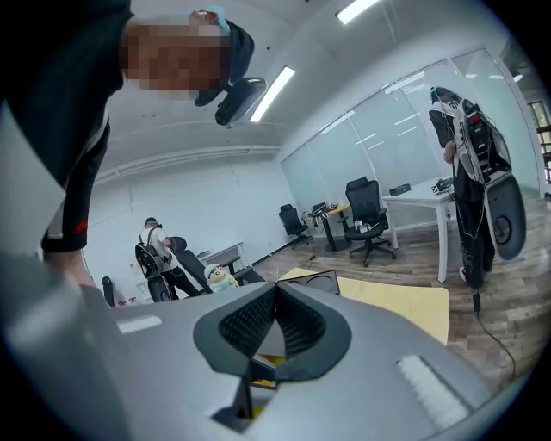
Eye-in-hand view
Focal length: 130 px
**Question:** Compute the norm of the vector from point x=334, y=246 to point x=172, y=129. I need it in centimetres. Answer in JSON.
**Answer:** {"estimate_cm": 385.3}

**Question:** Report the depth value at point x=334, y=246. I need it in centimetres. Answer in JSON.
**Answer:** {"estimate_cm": 212.5}

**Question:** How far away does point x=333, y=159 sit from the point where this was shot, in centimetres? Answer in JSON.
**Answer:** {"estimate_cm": 231.3}

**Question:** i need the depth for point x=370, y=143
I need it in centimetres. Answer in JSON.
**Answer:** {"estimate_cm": 169.5}

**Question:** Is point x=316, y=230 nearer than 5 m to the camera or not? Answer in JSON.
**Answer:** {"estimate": true}

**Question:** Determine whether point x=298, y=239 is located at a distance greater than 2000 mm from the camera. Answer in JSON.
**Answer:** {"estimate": true}

